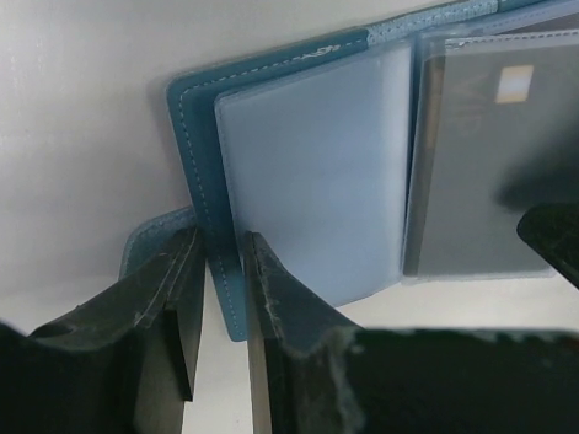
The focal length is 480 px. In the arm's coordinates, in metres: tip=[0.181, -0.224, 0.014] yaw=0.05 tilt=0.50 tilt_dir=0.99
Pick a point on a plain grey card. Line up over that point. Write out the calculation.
Plain grey card: pixel (315, 139)
Going straight down, the gripper lands at: (222, 236)
Gap right in the image ~ 0.027 m
Gap up in the image ~ 0.032 m
Image right, in the arm's axes = (cos(yaw), sin(yaw)) = (cos(0.05), sin(0.05)) = (0.999, 0.050)
Image up, in the arm's axes = (-sin(yaw), cos(yaw)) = (-0.050, 0.999)
Move = gap right * image right + gap up * image up = 0.027 * (0.999, 0.050) + 0.032 * (-0.050, 0.999) = (0.025, 0.033) m
Goal = tip + move = (0.181, -0.224) + (0.025, 0.033) = (0.206, -0.191) m
Length of the move = sqrt(0.025**2 + 0.033**2) = 0.041 m
Lined up before moving (within 0.02 m)? 0.041 >= 0.02, so no
